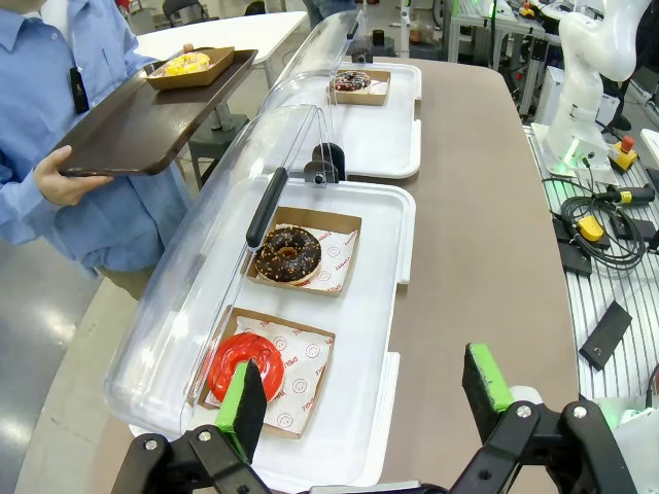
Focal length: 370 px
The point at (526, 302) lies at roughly 19.5 inches from the camera.
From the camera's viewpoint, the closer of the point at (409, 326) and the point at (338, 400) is the point at (338, 400).
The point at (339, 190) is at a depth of 23.9 inches.
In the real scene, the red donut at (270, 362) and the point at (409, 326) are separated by 7.3 inches, point to point.
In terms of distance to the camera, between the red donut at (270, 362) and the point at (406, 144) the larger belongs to the point at (406, 144).
